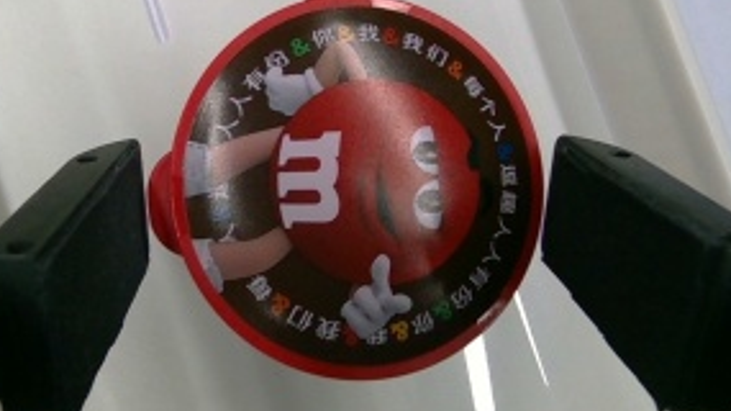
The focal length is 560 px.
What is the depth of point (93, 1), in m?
0.17
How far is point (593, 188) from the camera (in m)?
0.08
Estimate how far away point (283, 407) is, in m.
0.16
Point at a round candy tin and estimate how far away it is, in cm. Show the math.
Location: (347, 178)
Opposite edges: (221, 52), (492, 323)
Size in the image = sqrt((492 - 221)^2 + (323 - 52)^2) = 383 px
True size: about 5.5 cm
Depth = focal length * true size / size in the image = 560 * 5.5 / 383 = 8.0 cm
